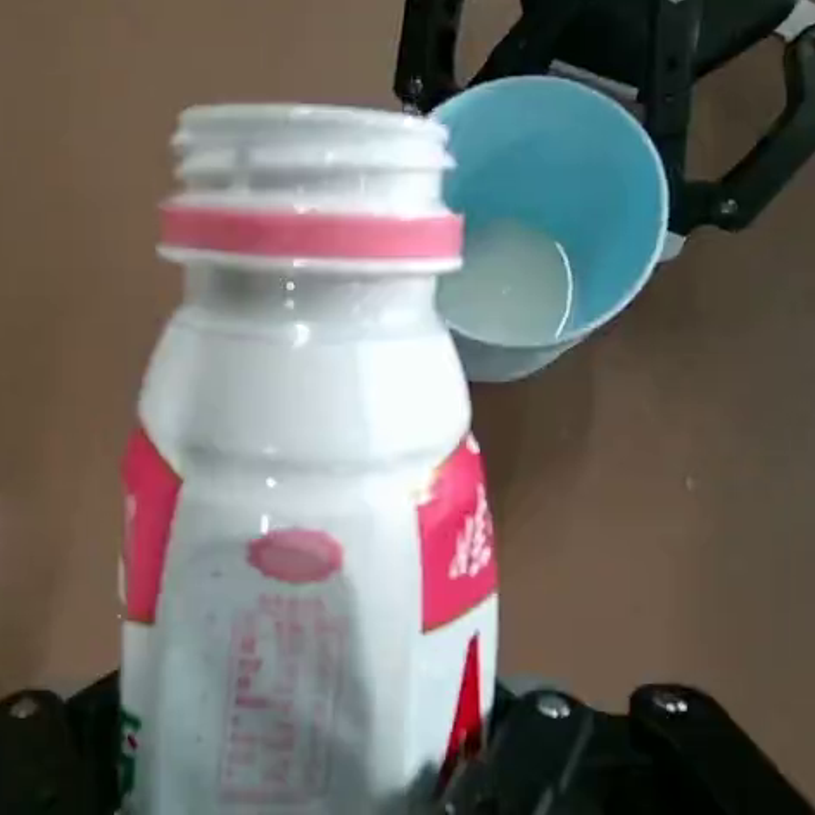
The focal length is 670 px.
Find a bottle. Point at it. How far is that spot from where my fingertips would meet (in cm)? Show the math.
Where the fingertips would meet: at (316, 627), depth: about 15.6 cm
Bottle: at (306, 506), depth: about 7.6 cm
Ahead = object depth - fingertip depth = 7.6 - 15.6 = -8.0 cm
Right of the fingertips: about 0.3 cm
Down from the fingertips: about -4.0 cm
Distance = sqrt(ahead^2 + right^2 + down^2) = sqrt((-8.0)^2 + 0.3^2 + (-4.0)^2) = 8.9 cm
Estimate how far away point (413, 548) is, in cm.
8.0
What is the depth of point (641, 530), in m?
0.239
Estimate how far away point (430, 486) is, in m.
0.082
